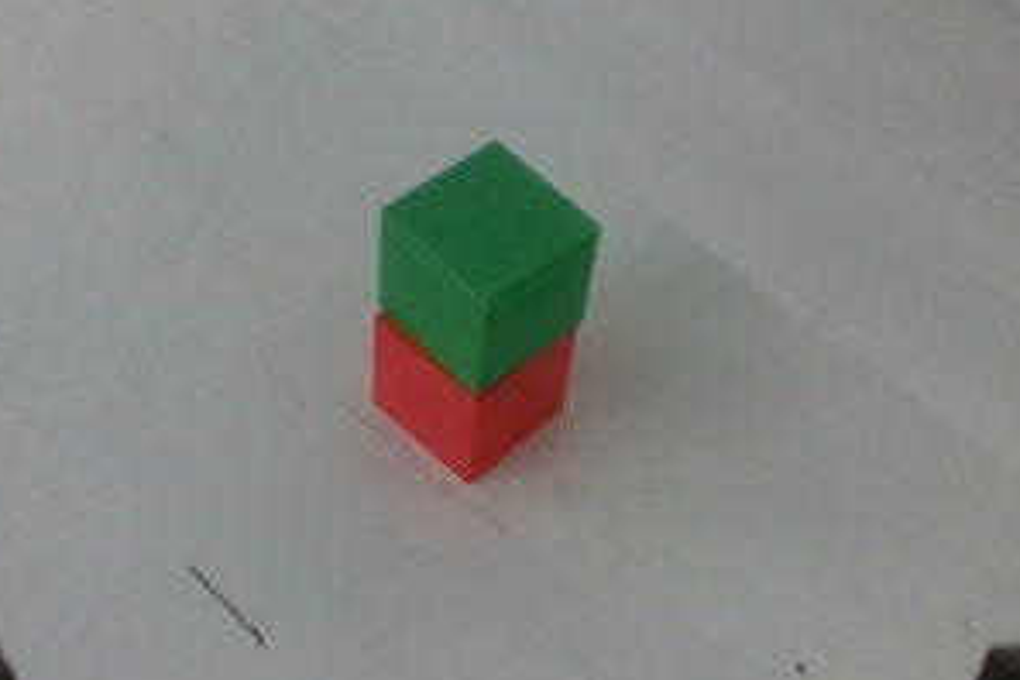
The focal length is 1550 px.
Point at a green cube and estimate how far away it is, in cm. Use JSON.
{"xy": [489, 245], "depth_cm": 47.5}
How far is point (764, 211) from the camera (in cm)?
63.1
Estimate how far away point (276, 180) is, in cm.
62.8
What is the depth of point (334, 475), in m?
0.55
